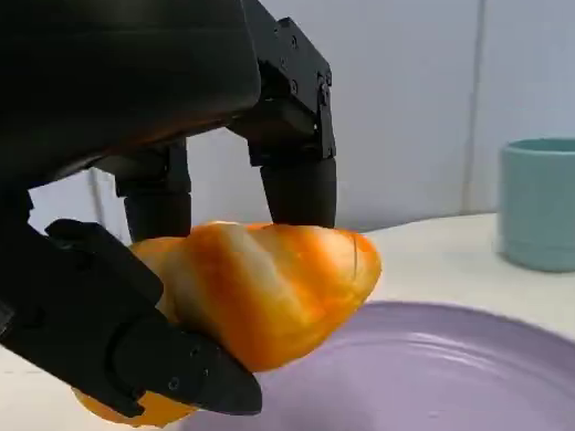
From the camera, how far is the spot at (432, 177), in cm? about 47.5 cm
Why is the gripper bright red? The gripper isn't red; it is black.
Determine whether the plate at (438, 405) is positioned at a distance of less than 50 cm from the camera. yep
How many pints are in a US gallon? 8 pints
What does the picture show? A black gripper is holding an orange and cream striped, bread-like object near a purple dish, with a teal cup at the right.
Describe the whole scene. A black robotic gripper holds an orange and cream striped object that looks like a toy bread roll. Below it is a round purple plate or tray on a pale surface. A teal cup stands at the right, in front of a light-coloured wall.
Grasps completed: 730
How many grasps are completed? 730 grasps have been completed.
